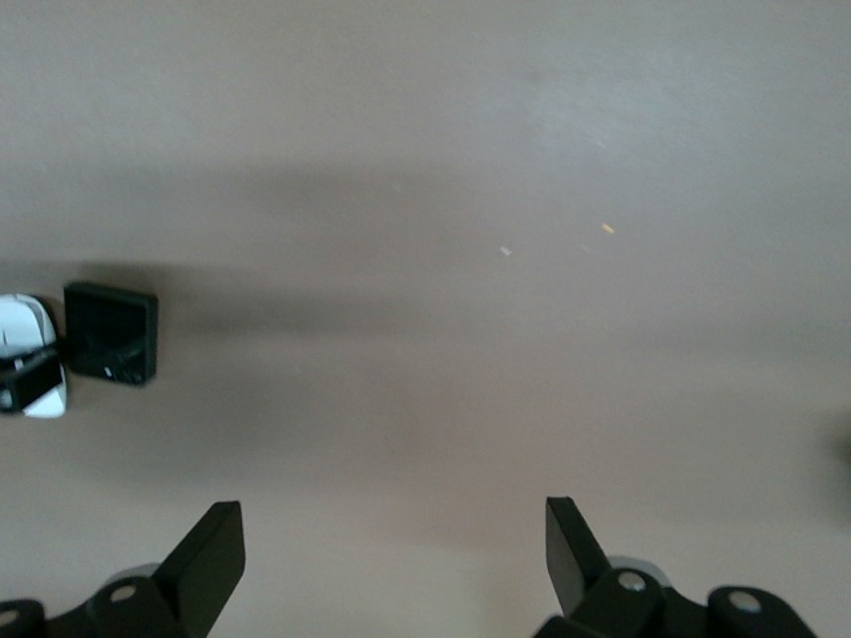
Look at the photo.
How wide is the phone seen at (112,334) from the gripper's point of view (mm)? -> Maybe 78mm.
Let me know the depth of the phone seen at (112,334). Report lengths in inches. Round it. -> The phone seen at (112,334) sits about 17in away.
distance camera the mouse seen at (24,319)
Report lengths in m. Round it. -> The camera is 0.43m from the mouse seen at (24,319).
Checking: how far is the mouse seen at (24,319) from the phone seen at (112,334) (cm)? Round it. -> About 7cm.
